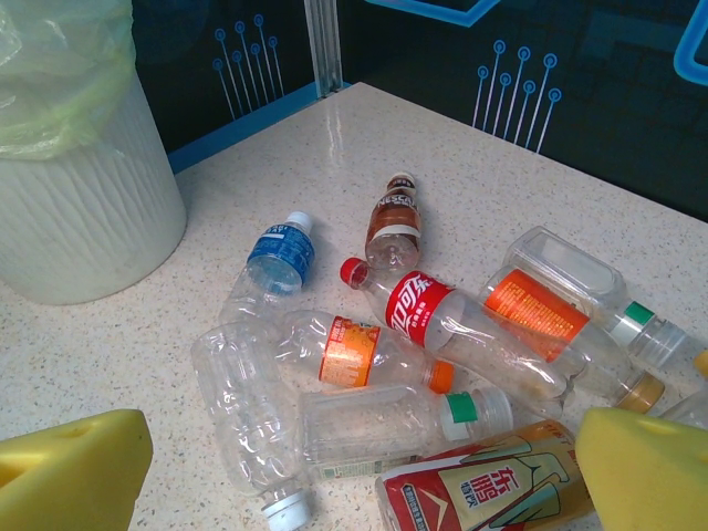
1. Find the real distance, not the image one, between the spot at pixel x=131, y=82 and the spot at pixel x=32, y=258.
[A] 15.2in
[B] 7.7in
B
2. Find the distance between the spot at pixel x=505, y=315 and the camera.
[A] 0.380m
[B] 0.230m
A
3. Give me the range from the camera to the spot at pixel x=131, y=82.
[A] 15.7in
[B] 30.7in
A
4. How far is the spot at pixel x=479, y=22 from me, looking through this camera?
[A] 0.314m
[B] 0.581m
B
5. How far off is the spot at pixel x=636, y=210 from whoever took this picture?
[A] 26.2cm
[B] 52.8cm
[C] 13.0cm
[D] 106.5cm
B
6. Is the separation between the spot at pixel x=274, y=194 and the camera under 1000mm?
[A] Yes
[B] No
A
